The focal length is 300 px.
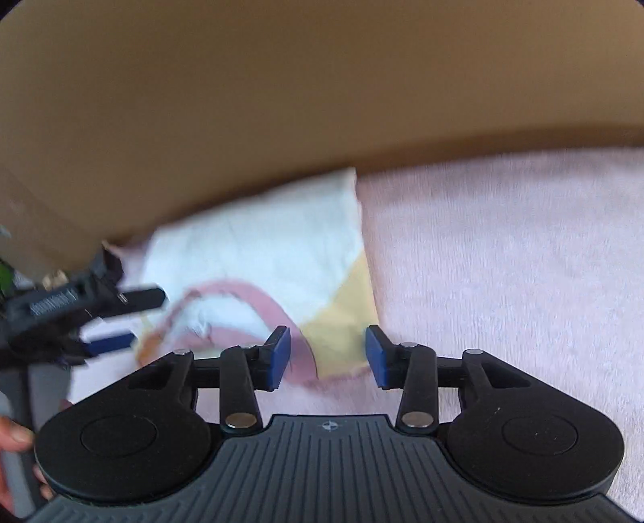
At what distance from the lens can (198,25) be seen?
9.6cm

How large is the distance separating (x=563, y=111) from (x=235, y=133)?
20.2 centimetres

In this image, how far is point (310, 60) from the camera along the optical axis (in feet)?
0.39

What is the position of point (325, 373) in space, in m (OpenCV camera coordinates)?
(-0.002, 0.062, 0.168)

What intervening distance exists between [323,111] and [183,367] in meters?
0.14

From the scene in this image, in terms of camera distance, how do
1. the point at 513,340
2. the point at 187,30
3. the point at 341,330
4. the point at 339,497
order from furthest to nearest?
1. the point at 341,330
2. the point at 513,340
3. the point at 187,30
4. the point at 339,497

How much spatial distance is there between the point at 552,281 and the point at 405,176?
12.1 centimetres

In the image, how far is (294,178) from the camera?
0.21 meters

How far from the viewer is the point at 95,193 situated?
208 mm

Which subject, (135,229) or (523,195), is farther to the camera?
(135,229)

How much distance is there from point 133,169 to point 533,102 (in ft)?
0.91

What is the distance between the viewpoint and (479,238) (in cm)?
16.7

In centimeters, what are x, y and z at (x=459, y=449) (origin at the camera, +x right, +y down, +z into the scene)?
(2.5, 3.5, 4.6)

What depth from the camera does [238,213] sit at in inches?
8.95

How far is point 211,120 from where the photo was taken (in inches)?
6.09

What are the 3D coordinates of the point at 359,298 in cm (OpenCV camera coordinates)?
(1.7, 1.8, 17.5)

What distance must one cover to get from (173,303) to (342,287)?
0.15m

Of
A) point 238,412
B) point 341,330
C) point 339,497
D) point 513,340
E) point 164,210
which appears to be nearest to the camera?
point 339,497

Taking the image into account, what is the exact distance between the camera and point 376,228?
0.20 meters

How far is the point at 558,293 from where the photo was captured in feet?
0.46

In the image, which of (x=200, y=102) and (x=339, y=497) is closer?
(x=339, y=497)

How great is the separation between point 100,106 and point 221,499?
0.703 ft

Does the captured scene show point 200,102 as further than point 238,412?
Yes
